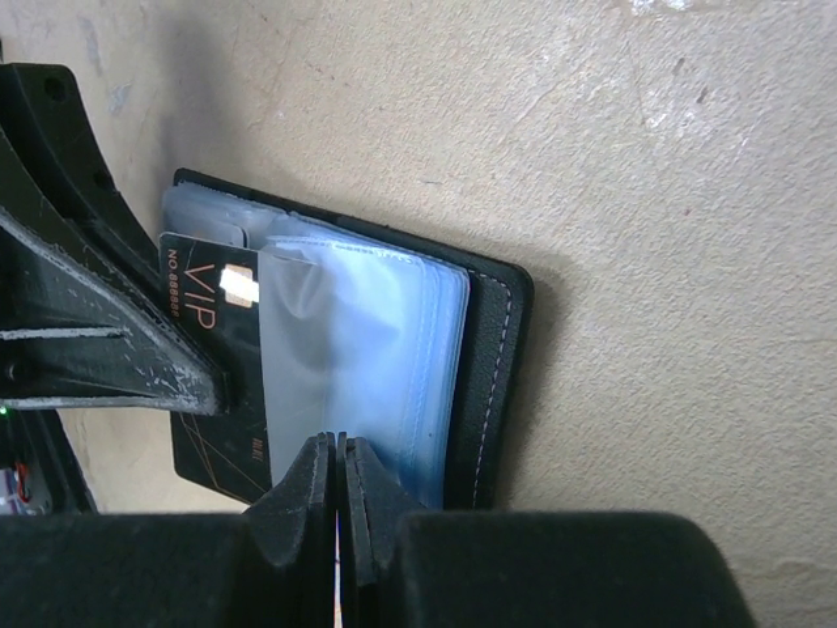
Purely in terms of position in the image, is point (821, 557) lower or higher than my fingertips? Lower
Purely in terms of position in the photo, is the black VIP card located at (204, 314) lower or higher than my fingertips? Higher
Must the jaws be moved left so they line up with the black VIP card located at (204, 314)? Yes
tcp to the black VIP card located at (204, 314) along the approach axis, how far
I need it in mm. ~40mm
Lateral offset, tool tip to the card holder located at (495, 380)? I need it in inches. Right by 1.3in
